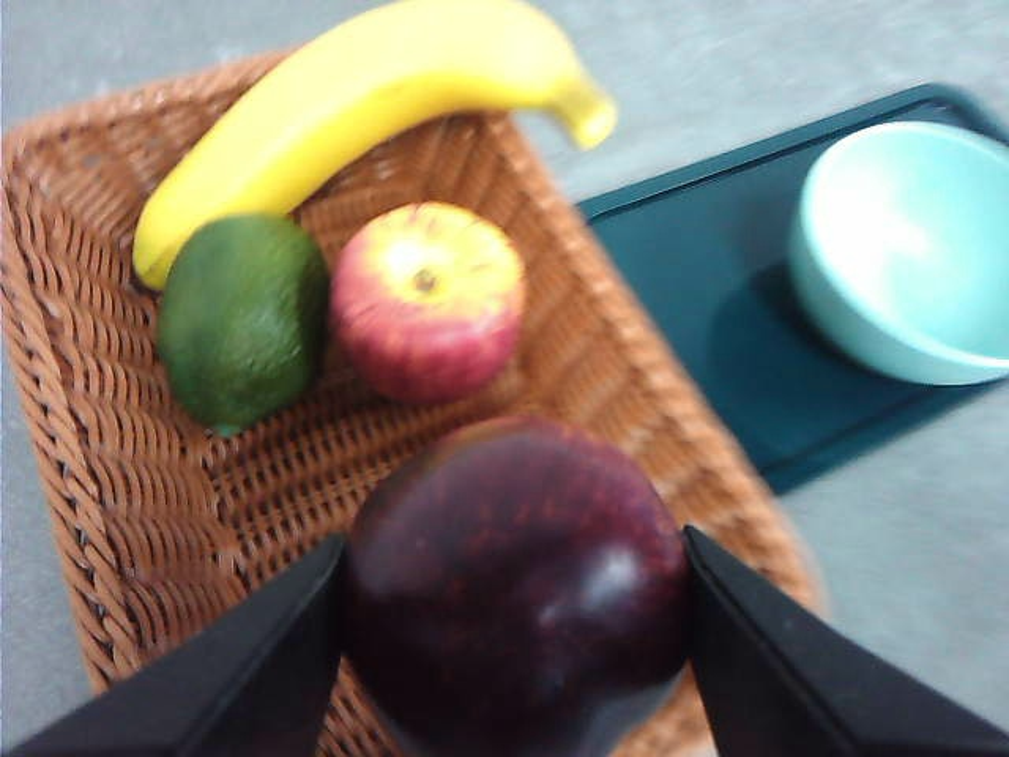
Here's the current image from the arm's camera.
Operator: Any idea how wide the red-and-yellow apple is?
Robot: 6.6 centimeters
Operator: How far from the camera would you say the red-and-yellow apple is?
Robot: 23.9 centimeters
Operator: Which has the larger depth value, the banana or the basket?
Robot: the banana
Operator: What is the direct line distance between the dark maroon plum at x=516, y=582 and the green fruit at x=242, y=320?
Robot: 17.7 centimeters
